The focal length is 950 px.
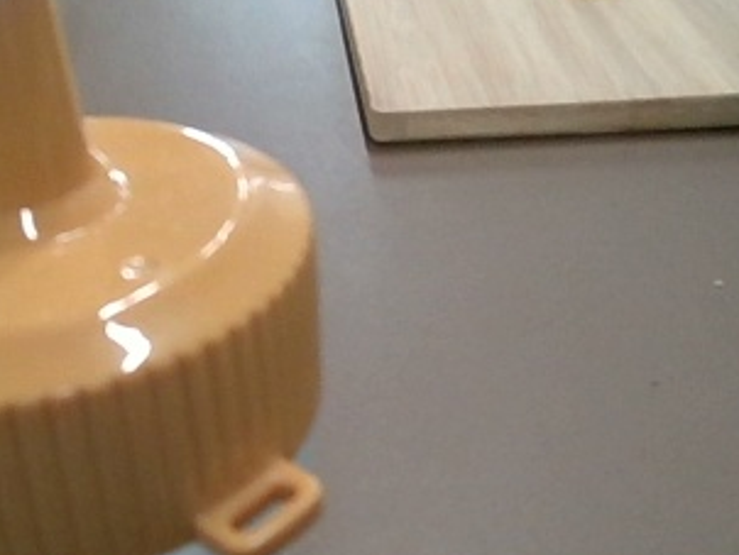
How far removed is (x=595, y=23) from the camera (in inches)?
19.47

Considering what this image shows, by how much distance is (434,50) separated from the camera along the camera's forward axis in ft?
1.557

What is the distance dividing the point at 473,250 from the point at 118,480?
1.023 feet

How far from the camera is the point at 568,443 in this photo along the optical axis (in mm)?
299

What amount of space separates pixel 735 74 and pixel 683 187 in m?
0.077

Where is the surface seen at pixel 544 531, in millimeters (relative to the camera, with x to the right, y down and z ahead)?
(47, 71, 272)

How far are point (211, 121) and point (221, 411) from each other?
0.392 meters

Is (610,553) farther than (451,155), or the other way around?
(451,155)

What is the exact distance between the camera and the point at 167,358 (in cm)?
6.7

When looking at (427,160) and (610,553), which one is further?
(427,160)

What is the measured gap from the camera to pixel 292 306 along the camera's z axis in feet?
0.251

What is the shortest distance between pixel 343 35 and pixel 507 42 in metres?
0.095

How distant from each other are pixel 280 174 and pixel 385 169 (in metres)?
0.334

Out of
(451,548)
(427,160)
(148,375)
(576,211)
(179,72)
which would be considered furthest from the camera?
(179,72)

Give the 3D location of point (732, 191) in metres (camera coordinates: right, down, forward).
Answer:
(0.144, -0.035, 0.408)

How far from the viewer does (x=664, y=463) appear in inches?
11.58

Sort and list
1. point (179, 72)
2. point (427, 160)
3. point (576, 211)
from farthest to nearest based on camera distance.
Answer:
point (179, 72) → point (427, 160) → point (576, 211)

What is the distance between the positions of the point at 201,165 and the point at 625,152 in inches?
14.46

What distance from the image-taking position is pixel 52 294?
6.9cm

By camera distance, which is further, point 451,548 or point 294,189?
point 451,548

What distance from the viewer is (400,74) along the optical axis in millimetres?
453

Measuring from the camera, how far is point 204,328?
7.0cm

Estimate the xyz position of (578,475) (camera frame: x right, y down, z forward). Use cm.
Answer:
(6.0, 5.8, 28.9)
